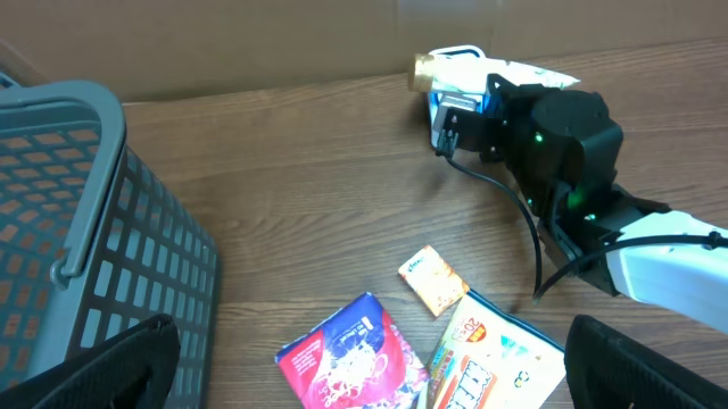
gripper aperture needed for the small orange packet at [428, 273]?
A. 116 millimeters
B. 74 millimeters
B

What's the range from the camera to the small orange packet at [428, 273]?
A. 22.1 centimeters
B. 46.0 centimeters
B

